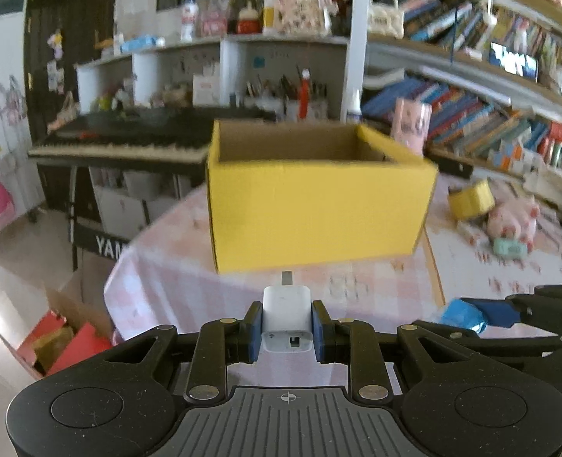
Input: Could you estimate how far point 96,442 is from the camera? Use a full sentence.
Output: Point 96,442 appears at a camera distance of 3.7 centimetres.
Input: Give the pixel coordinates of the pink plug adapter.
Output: I can't tell, because I don't see any pink plug adapter.
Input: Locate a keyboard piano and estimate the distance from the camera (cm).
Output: 122,145, 67.7 centimetres
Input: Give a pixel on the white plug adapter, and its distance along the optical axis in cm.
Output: 287,315, 12.8 centimetres
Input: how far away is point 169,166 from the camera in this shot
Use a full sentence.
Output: In this image, the depth of point 169,166 is roughly 59.3 centimetres.
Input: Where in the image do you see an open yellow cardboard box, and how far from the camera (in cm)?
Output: 311,211, 27.1 centimetres
